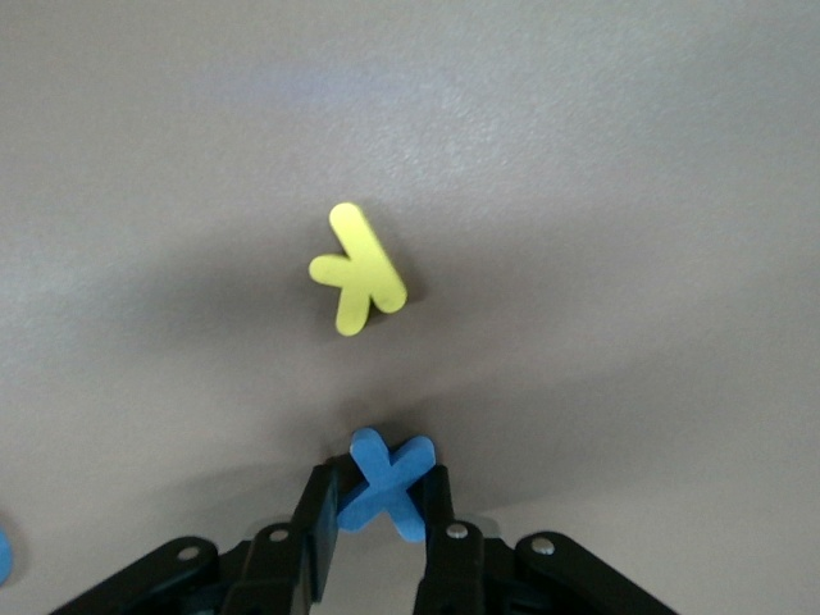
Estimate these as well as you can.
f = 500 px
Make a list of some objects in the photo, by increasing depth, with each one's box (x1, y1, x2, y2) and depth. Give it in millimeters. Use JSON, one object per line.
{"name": "yellow letter K", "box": [309, 202, 407, 336], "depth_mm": 141}
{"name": "blue foam piece", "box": [338, 428, 436, 542], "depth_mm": 152}

